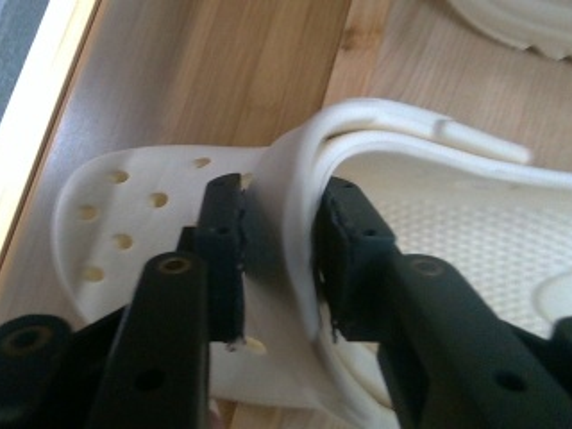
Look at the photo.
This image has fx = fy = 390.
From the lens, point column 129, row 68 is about 25.2 cm away.
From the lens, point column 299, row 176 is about 9.8 cm away.
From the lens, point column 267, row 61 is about 22.5 cm away.
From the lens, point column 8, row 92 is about 90.6 cm away.
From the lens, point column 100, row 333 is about 6.8 cm away.
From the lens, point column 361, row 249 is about 8.1 cm away.
